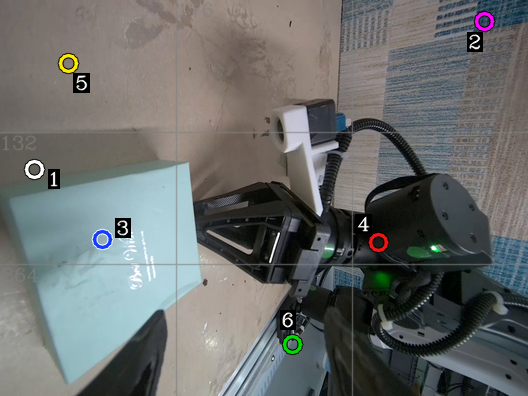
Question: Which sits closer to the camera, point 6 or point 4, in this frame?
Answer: point 4

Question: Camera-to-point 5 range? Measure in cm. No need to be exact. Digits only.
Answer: 11

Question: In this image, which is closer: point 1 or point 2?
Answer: point 1

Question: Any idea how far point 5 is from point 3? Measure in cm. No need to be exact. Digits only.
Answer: 9

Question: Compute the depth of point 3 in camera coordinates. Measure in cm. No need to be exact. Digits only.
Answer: 10

